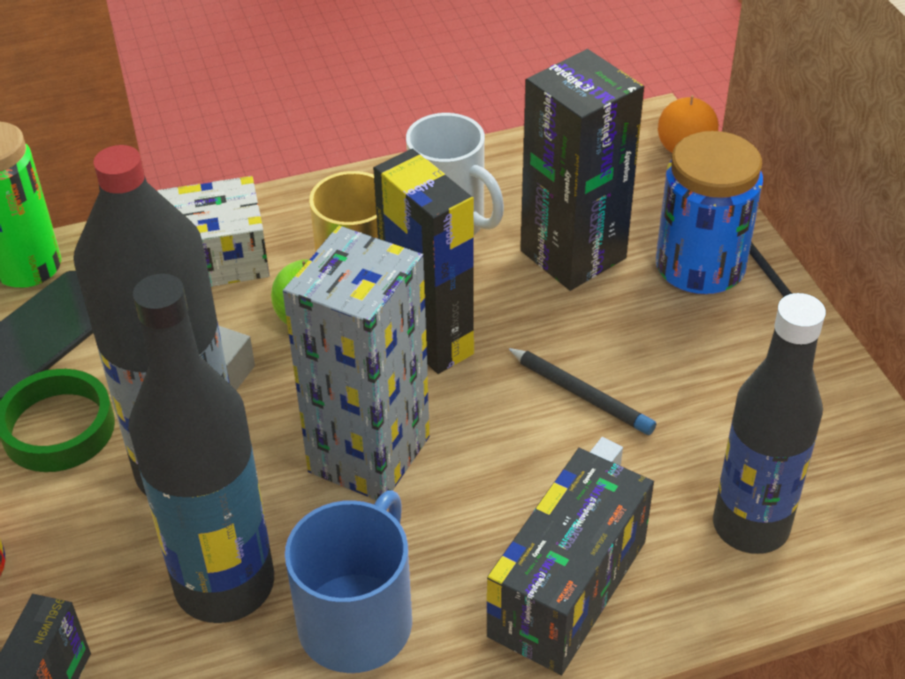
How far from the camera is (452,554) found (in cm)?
106.2

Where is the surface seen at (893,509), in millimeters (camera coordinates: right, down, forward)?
(343, 132, 1086)

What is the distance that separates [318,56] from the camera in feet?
10.207

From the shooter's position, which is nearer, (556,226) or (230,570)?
(230,570)

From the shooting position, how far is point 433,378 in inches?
46.79

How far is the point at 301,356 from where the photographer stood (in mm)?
1016

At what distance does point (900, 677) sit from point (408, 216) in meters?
0.759

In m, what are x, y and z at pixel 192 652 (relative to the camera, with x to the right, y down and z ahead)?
(-0.188, 0.225, 1.006)

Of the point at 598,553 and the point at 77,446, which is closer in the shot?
the point at 598,553

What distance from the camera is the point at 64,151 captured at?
2.492m

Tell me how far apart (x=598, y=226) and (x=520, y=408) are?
0.603 ft

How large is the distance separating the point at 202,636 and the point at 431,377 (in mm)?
302

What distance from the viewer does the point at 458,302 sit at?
1148 mm

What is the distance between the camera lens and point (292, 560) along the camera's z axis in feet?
3.182

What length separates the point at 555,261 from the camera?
4.120ft

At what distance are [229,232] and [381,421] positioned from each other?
11.56 inches

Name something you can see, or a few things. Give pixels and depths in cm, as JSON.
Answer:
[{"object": "box", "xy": [568, 560], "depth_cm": 96.4}]

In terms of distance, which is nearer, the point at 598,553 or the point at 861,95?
the point at 598,553
